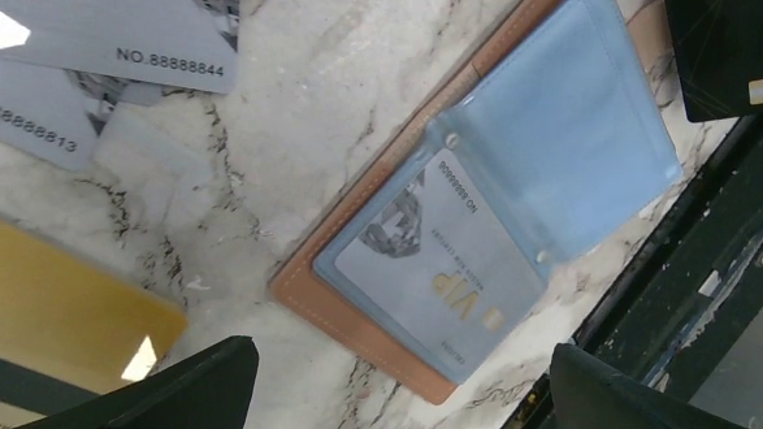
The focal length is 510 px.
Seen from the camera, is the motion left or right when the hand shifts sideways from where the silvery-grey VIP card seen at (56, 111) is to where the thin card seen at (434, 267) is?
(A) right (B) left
(A)
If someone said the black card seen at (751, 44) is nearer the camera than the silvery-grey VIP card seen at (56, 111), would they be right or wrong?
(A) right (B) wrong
(B)
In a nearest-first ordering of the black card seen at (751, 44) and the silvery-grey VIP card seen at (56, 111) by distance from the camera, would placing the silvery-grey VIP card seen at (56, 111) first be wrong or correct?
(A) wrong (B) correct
(B)
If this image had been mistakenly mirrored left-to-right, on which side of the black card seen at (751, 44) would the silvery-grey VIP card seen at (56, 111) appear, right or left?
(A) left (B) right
(B)
